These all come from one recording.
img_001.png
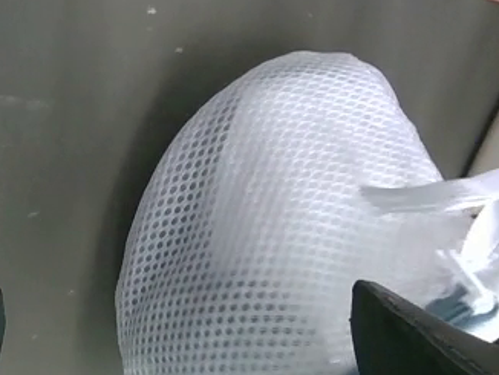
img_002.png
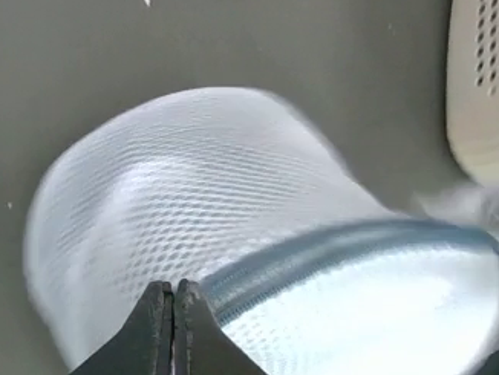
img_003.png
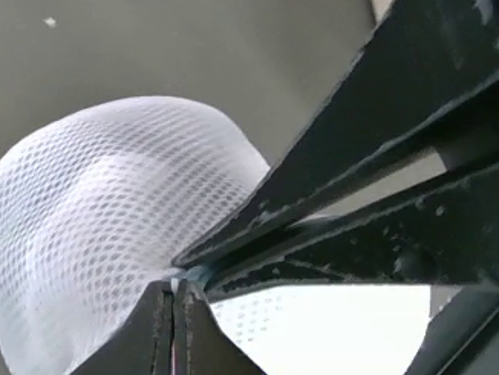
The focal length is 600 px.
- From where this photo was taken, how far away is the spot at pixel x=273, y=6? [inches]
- The spot at pixel x=273, y=6 sits about 16.4 inches away.
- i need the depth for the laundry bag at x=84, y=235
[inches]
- It's roughly 7.4 inches from the lens.
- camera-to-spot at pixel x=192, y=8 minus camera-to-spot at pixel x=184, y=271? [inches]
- Roughly 9.0 inches farther from the camera.
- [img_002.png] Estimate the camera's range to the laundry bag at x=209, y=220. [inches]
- About 7.0 inches from the camera.
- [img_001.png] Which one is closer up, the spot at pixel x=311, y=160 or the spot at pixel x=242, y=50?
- Should be the spot at pixel x=311, y=160.
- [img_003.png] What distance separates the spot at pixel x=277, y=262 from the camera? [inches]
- 5.6 inches, roughly.
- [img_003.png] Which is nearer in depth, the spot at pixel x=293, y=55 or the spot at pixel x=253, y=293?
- Closer: the spot at pixel x=253, y=293
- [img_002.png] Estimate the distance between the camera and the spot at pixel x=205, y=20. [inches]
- The camera is 14.9 inches from the spot at pixel x=205, y=20.
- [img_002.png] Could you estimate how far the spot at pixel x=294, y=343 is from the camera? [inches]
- Looks like 6.8 inches.
